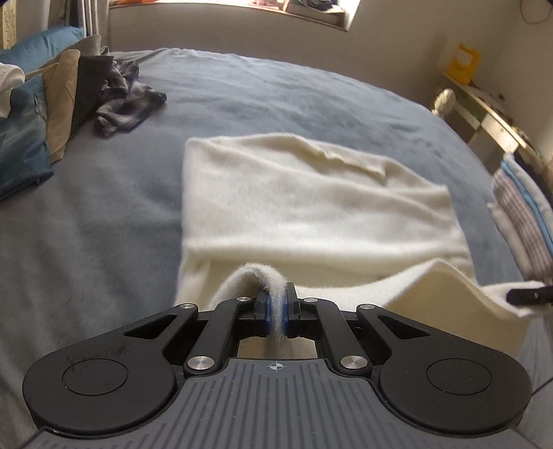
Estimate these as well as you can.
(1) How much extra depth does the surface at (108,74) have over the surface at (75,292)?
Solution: 17 cm
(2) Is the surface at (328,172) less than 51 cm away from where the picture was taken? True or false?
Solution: true
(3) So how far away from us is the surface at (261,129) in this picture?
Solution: 44 cm
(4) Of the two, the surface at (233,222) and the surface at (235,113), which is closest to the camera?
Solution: the surface at (233,222)
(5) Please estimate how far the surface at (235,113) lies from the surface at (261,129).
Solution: 7 cm
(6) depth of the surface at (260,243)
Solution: 25 cm
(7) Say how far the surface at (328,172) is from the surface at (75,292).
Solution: 36 cm
